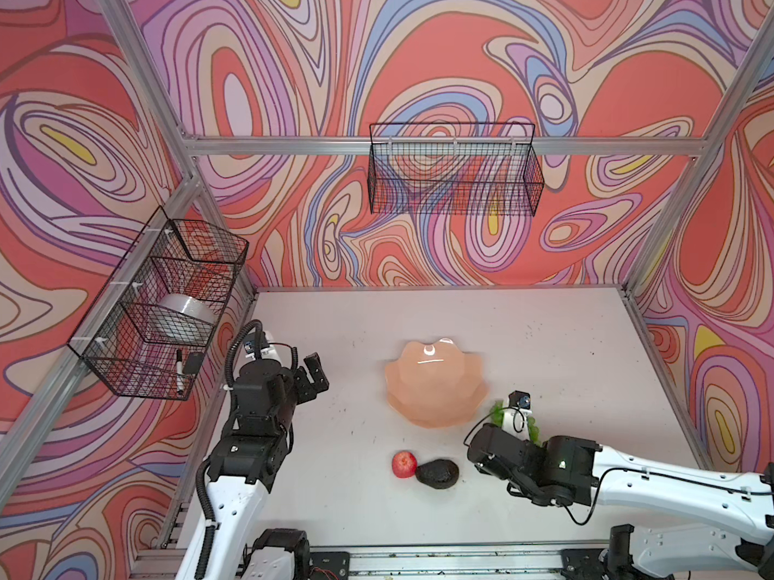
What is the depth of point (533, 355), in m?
1.103
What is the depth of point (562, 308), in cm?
120.9
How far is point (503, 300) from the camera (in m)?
1.229
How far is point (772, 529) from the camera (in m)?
0.412
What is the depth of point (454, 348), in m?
1.034
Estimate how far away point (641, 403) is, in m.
0.995
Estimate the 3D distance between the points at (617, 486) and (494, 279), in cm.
86.7
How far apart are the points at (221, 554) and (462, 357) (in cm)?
69.3
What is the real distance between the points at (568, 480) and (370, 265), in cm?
86.8
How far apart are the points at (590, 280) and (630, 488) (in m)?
0.922
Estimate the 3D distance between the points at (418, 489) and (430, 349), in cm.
34.6
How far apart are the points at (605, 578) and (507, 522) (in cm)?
19.4
